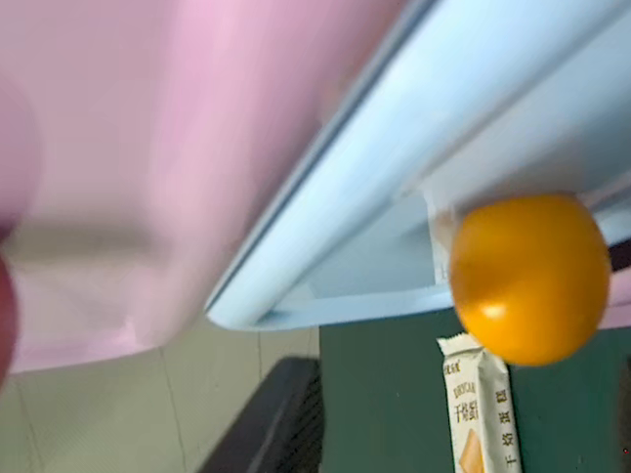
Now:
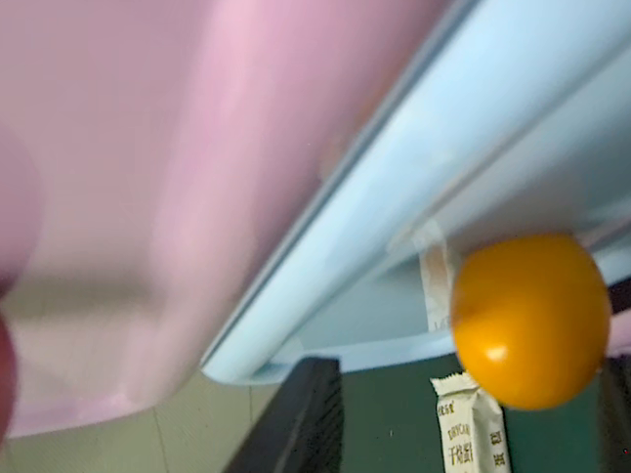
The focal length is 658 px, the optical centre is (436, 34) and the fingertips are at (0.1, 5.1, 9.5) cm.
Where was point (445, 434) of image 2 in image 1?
[451, 392]
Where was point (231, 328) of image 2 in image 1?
[233, 276]
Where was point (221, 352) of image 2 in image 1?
[225, 298]
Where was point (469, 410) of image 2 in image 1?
[474, 369]
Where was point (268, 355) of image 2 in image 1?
[272, 303]
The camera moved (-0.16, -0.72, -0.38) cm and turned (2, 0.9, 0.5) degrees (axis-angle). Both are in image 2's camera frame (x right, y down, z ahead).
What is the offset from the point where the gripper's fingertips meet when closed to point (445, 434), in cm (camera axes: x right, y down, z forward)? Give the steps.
Match in image 1: (451, 392)
Lens distortion: small, but non-square pixels can throw off triangulation
Depth by eye: about 31.7 cm
Right of the camera: about 0.4 cm
Down from the camera: about 18.0 cm
From the fingertips = (right, down, depth) - fingertips = (0.4, 18.0, 31.7) - (0.1, 5.1, 9.5) = (0.3, 12.9, 22.2) cm
Would the fingertips close on that exact spot? no
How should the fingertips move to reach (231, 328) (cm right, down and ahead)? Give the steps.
Match in image 1: (233, 276)
Lens distortion: small, but non-square pixels can throw off triangulation
Depth by eye: about 11.4 cm
Right of the camera: about -3.6 cm
Down from the camera: about 4.8 cm
From the fingertips = (right, down, depth) - fingertips = (-3.6, 4.8, 11.4) - (0.1, 5.1, 9.5) = (-3.7, -0.3, 1.9) cm
Would the fingertips close on that exact spot? no
